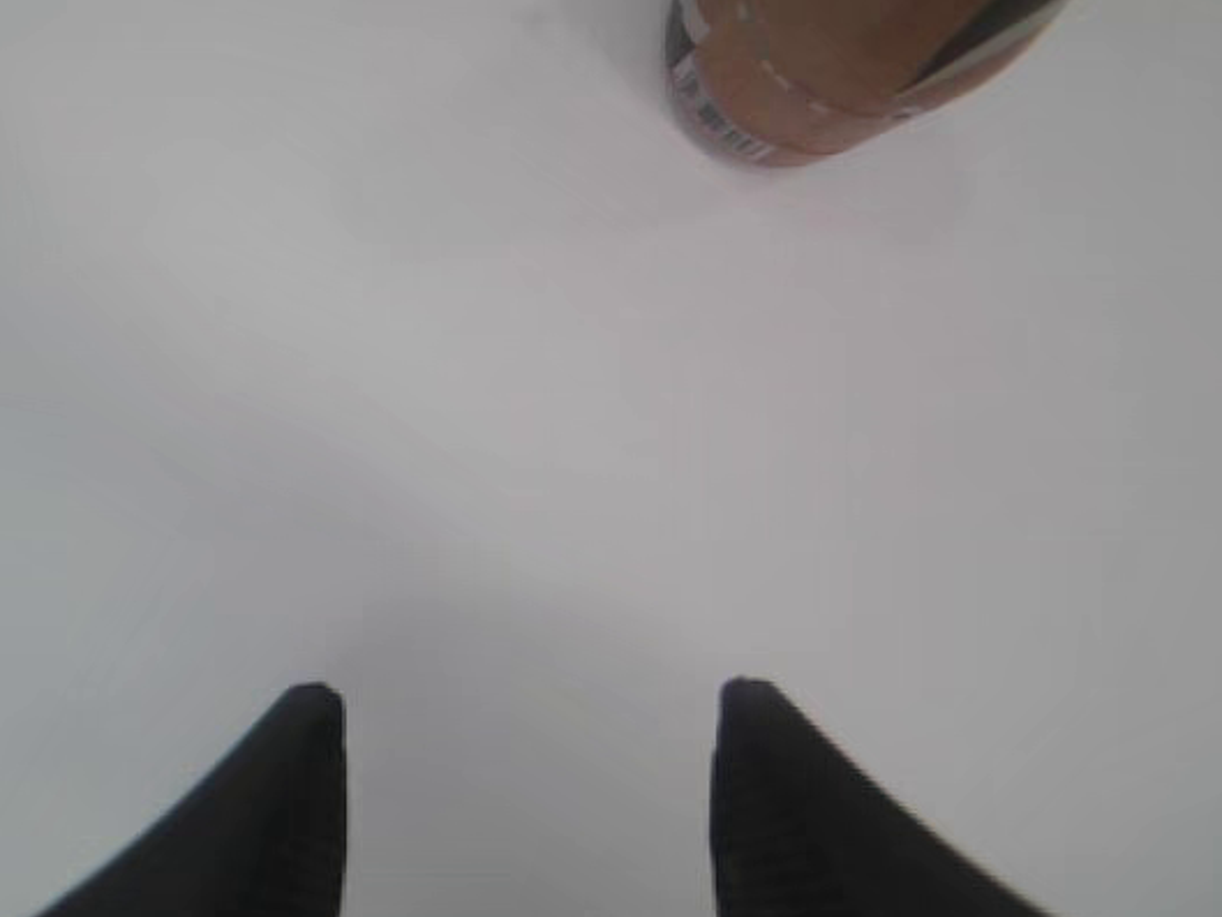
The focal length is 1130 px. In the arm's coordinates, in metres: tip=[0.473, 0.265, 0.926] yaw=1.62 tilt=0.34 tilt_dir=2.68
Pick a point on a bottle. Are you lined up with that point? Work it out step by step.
Bottle: at (800, 51)
Going straight down, the gripper lands at: (413, 555)
Error right in the image ≈ 0.066 m
Error up in the image ≈ 0.103 m
Image right, in the arm's axes = (cos(yaw), sin(yaw)) = (cos(1.62), sin(1.62)) = (-0.049, 0.999)
Image up, in the arm's axes = (-sin(yaw), cos(yaw)) = (-0.999, -0.049)
Move = error right × image right + error up × image up = 0.066 × (-0.049, 0.999) + 0.103 × (-0.999, -0.049) = (-0.106, 0.061) m
Target = tip + move = (0.473, 0.265) + (-0.106, 0.061) = (0.367, 0.326) m
Length of the move = √((-0.106)² + 0.061²) = 0.122 m
Lined up (within 0.02 m)? 0.122 ≥ 0.02, so no
